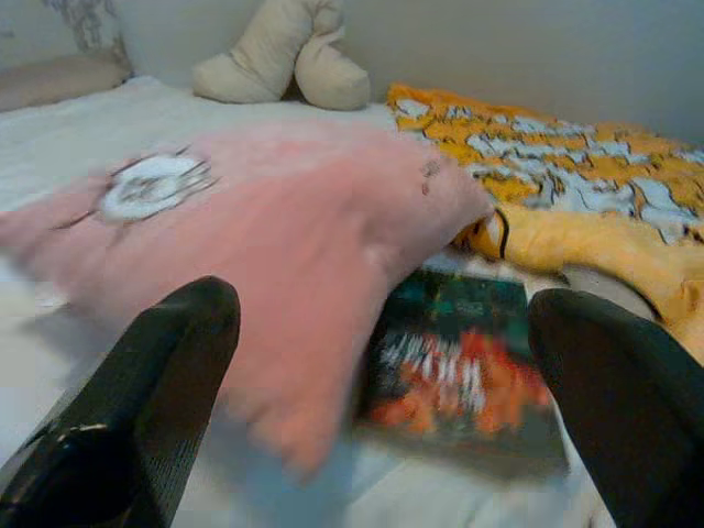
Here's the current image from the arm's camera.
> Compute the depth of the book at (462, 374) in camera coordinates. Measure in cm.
30.9cm
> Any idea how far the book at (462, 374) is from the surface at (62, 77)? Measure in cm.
111.2cm
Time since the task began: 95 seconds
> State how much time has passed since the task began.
95 seconds
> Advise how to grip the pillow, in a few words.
Pinch a corner and lift gently.
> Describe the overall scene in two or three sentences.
Several soft items rest on a white surface that looks like a bed, including a pink pillow, a yellow plush-like item and a beige cushioned object at the back. A dark item with red and white markings on its cover lies partly under the pillow, and a yellow patterned cloth is spread out behind. Two dark gripper fingers reach in from the bottom of the view.
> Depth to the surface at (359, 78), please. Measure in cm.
107.2cm
